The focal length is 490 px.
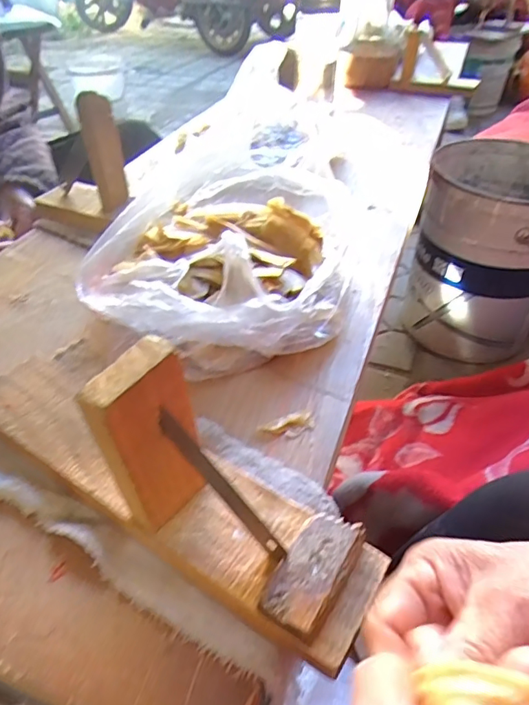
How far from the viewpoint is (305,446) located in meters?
0.320

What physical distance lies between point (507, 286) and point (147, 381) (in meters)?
0.883

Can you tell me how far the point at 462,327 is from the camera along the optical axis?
3.242 ft

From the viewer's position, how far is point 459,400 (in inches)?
33.24

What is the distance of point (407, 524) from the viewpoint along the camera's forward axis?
1.803ft

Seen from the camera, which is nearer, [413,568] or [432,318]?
[413,568]

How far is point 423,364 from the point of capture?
107.6 centimetres

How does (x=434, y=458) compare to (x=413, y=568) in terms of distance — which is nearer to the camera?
(x=413, y=568)

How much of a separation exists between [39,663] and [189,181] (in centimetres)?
39.3

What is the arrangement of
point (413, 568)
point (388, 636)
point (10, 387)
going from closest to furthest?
point (388, 636), point (413, 568), point (10, 387)

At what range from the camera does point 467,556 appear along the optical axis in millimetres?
201

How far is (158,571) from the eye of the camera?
0.844ft

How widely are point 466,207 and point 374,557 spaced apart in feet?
2.454

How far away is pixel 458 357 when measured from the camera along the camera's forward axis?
1.054m

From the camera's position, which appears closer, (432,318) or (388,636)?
(388,636)

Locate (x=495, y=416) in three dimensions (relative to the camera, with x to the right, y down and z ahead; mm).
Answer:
(358, 100, 763)

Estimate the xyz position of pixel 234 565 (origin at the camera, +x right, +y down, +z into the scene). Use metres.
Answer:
(-0.015, 0.105, 0.241)

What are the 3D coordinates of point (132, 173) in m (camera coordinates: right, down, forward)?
(-0.185, -0.252, 0.691)

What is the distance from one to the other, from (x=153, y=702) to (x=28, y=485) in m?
0.139

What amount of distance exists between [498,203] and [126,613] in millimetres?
815

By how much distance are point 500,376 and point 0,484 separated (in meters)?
0.833

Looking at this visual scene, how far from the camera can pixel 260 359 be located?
0.377 meters

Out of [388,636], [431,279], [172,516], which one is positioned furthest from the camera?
[431,279]
